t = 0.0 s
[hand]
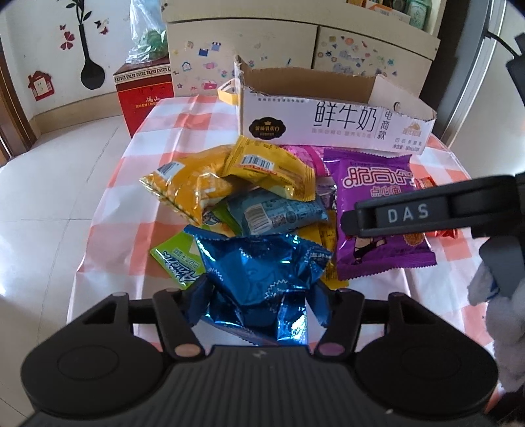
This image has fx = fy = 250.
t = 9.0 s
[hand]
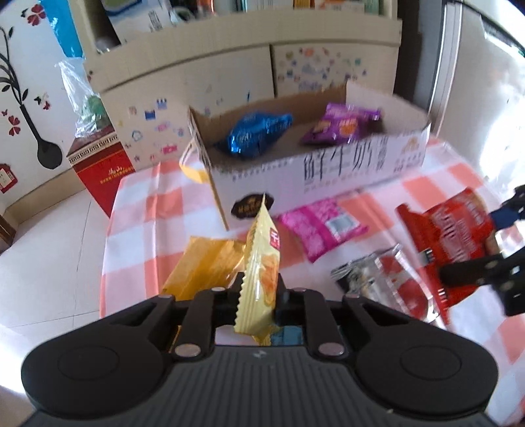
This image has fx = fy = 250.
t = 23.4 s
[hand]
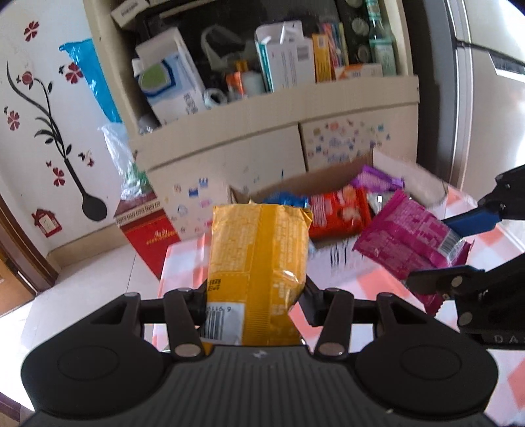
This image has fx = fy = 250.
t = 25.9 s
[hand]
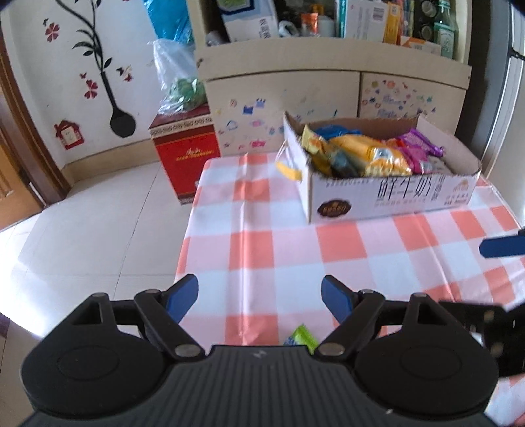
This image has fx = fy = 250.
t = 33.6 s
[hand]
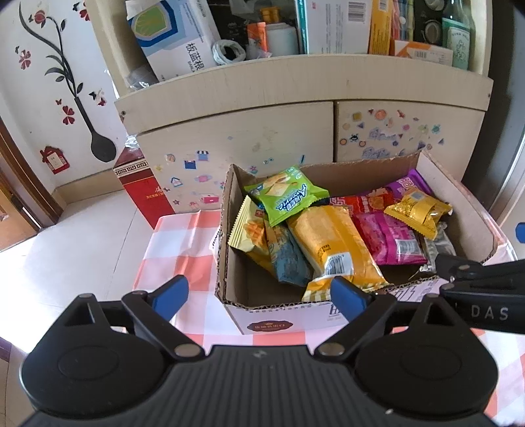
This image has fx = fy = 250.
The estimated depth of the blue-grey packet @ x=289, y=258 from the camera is 21.9cm.
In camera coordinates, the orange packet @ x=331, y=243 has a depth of 19.8cm.
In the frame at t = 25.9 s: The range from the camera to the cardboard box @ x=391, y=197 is 27.2cm.
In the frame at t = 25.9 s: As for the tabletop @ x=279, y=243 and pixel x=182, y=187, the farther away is pixel x=182, y=187.
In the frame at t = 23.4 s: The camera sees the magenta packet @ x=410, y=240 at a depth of 14.6cm.
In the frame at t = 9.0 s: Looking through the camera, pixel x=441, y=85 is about 33.2cm away.
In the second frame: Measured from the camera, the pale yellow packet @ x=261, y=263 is 11.1cm away.
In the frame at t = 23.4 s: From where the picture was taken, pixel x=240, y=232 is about 13.6cm away.
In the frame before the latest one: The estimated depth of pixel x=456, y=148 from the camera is 29.6cm.
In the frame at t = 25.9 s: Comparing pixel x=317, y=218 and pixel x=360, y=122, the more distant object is pixel x=360, y=122.
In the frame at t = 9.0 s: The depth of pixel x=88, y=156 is 48.1cm.
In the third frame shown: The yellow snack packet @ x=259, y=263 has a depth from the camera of 11.6cm.
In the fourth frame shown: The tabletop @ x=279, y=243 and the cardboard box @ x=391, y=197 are 15.2cm apart.
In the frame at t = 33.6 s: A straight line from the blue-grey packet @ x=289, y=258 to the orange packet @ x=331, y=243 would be 4.3cm long.
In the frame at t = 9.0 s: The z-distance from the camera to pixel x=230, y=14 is 24.6cm.
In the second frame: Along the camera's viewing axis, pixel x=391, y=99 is 29.0cm out.
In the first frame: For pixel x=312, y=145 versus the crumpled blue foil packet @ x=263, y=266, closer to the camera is the crumpled blue foil packet @ x=263, y=266.
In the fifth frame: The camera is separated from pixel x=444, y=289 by 9.2cm.
